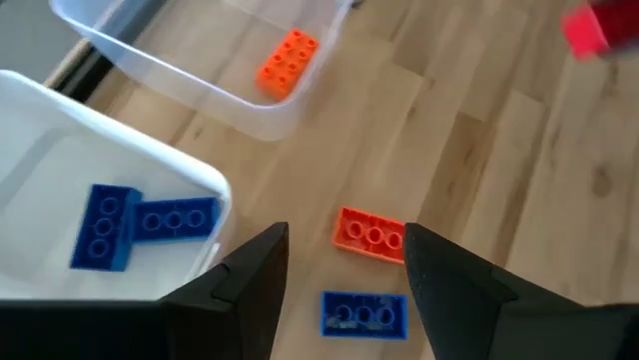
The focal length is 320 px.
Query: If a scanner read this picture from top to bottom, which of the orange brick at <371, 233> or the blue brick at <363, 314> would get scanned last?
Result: the blue brick
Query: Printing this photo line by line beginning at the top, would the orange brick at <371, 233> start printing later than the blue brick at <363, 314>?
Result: no
